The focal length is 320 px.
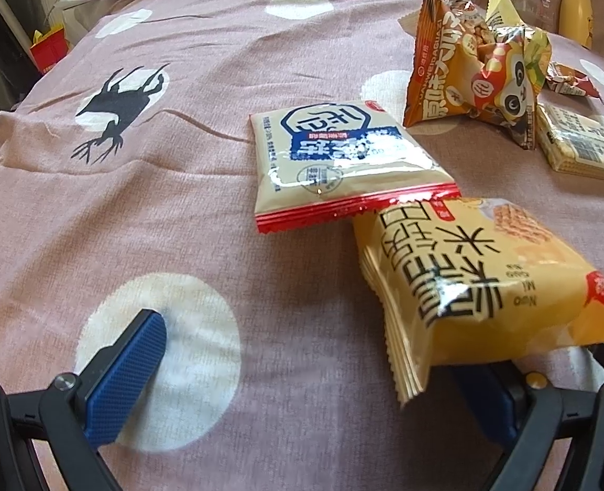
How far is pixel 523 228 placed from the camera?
0.277ft

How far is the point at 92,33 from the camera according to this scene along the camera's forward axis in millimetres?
256

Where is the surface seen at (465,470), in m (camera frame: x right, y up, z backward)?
(0.054, -0.077, -0.078)

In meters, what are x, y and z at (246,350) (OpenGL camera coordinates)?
(-0.019, -0.036, -0.105)

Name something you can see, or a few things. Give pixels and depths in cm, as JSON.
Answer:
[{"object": "glossy orange pillow bag", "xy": [476, 293], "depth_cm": 6.2}, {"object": "flat cream packet", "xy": [340, 162], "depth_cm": 11.7}]

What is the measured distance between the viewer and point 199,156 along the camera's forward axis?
150 mm

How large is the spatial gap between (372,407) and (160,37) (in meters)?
0.311

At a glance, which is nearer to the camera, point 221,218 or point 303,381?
point 303,381

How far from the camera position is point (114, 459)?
0.079 metres

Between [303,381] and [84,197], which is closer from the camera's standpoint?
[303,381]

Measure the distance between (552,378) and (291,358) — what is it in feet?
0.343

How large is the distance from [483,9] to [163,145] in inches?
18.39

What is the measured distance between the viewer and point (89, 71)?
0.672 feet

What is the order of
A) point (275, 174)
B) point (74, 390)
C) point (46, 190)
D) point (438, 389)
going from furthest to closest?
point (46, 190) > point (275, 174) > point (438, 389) > point (74, 390)

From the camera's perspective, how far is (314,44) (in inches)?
8.30

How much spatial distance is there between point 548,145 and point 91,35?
0.451m

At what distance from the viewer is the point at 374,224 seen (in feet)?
0.327

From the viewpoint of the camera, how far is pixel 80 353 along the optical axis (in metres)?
0.099
